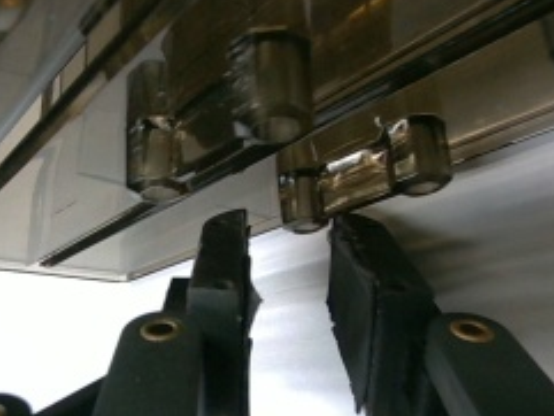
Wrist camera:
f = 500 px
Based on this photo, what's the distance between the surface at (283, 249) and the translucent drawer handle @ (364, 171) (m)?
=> ~0.049 m
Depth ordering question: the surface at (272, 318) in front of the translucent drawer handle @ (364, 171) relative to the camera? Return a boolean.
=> false
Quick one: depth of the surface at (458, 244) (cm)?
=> ~9.4 cm
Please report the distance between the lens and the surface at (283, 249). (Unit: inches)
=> ~4.9 in
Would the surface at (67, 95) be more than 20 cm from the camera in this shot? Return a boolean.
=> false
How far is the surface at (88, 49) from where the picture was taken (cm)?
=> ~5.9 cm
